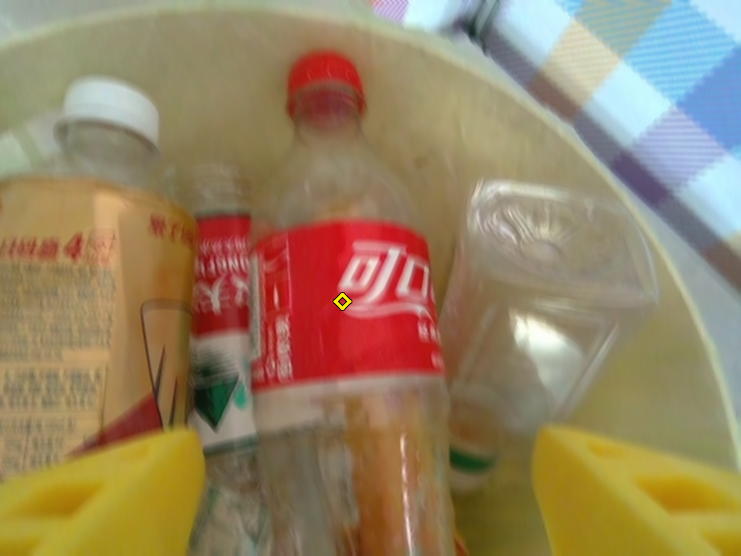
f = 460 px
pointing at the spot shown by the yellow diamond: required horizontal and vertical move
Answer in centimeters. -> left: 0.7 and up: 0.9
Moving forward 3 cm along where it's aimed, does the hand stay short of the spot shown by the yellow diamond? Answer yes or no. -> Yes
